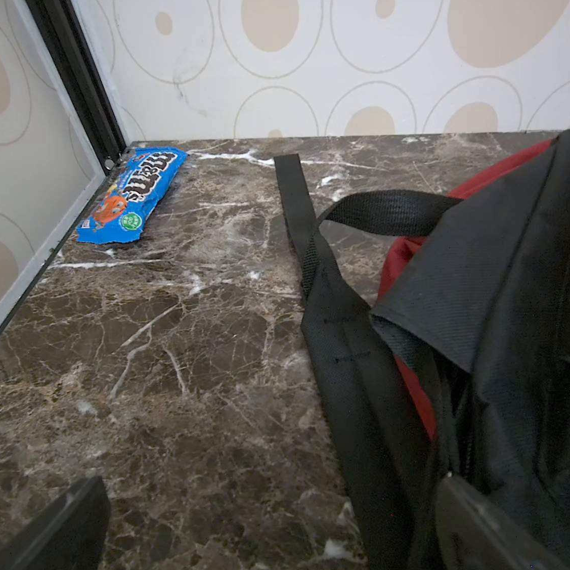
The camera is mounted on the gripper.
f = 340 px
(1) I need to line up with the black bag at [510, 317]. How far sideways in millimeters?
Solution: right: 99
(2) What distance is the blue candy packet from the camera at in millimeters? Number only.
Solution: 282
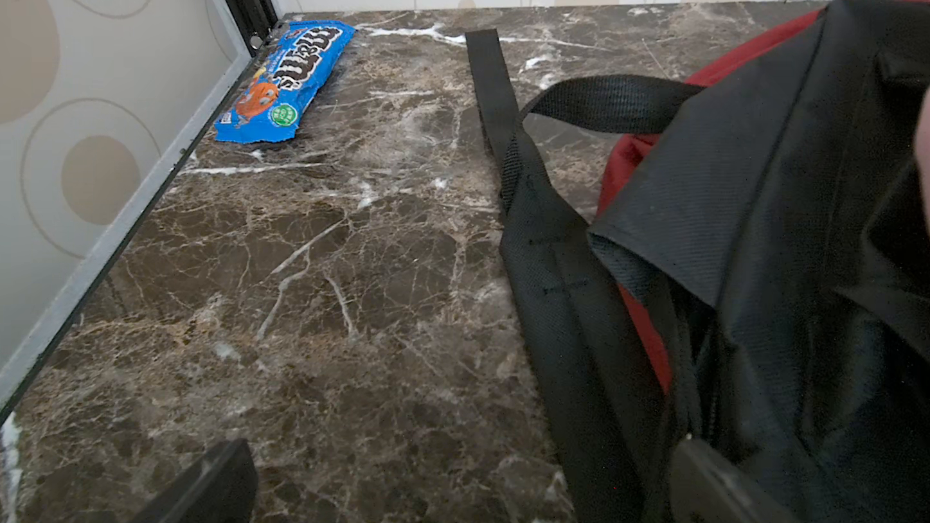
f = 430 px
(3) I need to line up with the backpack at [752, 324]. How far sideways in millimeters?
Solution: right: 86
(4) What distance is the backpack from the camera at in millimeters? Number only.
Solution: 126
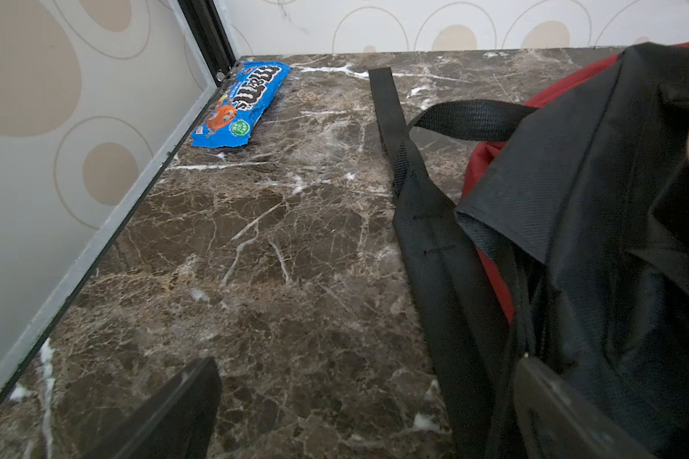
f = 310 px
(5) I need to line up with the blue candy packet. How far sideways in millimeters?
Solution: left: 125
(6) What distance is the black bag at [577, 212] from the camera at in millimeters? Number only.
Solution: 140
